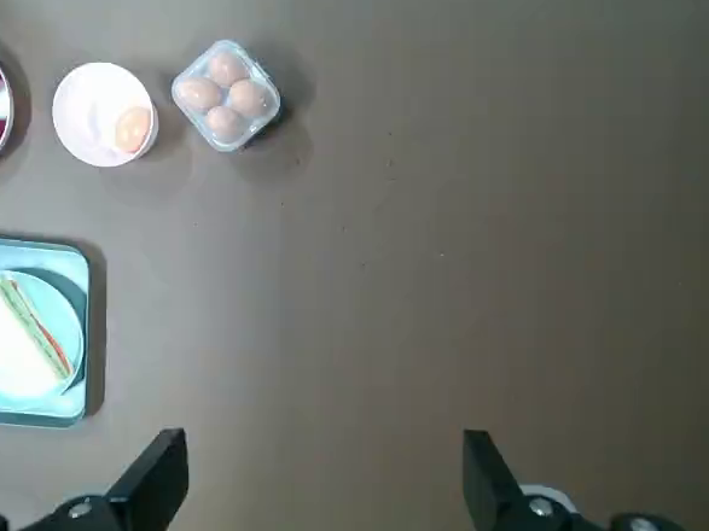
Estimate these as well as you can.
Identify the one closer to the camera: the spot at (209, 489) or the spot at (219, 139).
spot at (219, 139)
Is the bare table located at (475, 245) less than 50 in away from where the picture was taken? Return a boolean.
true
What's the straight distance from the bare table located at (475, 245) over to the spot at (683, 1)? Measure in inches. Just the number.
15.4
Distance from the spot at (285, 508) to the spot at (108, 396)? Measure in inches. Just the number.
11.5
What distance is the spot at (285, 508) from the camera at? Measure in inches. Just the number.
25.7
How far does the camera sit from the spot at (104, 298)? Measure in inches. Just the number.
24.4
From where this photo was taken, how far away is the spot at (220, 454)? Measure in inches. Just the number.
25.4
